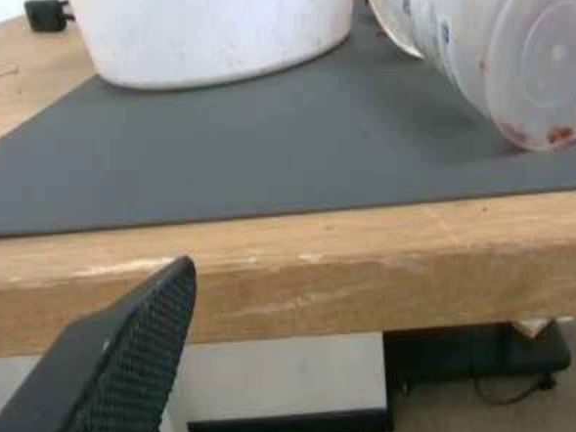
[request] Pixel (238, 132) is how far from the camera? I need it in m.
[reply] 0.229
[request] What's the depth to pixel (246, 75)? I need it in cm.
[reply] 29.3
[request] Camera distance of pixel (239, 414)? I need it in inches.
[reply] 43.2
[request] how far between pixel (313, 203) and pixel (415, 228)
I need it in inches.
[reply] 1.5
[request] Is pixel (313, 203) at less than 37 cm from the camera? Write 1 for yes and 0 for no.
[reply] 1
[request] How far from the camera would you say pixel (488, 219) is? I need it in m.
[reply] 0.140
